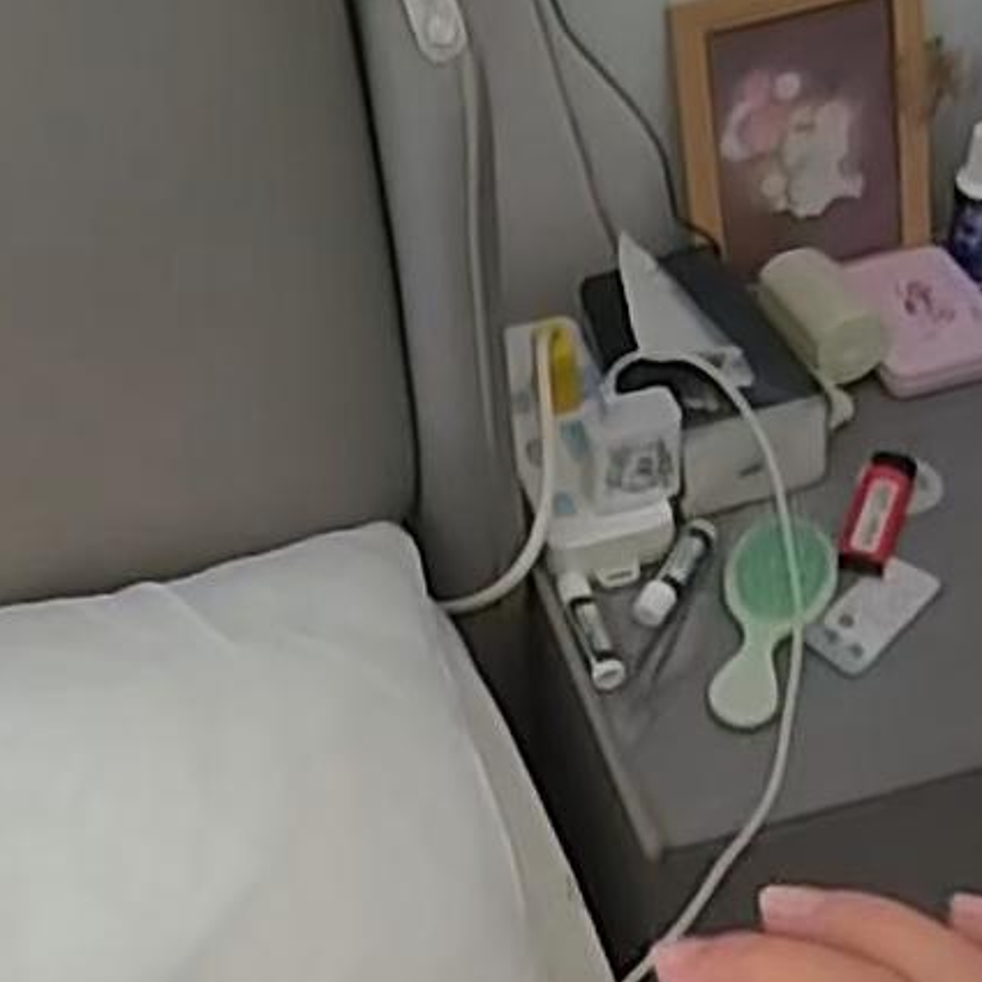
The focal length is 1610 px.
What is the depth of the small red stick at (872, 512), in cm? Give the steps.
Opposite edges: (897, 452), (858, 574)
Physical size across the view ≈ 6.9 cm
Size in the image = √((897 - 858)² + (574 - 452)²) = 128 px
Distance from the camera = focal length · physical size / size in the image = 1610 · 6.9 / 128 = 86.8 cm
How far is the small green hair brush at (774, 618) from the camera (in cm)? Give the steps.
Opposite edges: (808, 518), (715, 720)
Physical size across the view ≈ 11.2 cm
Size in the image = √((808 - 715)² + (720 - 518)²) = 222 px
Distance from the camera = focal length · physical size / size in the image = 1610 · 11.2 / 222 = 81.2 cm
